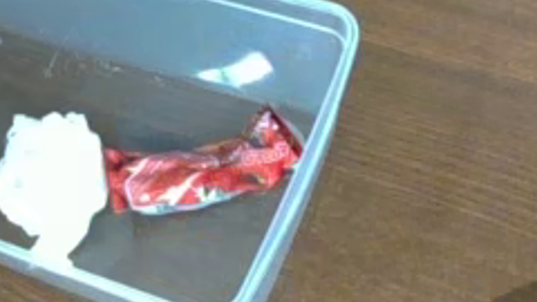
Measured across, the white tissue comes to 7.3cm.
The z-distance from the camera to the red wrapper is 43.1cm.
The camera is separated from the white tissue by 44.4cm.
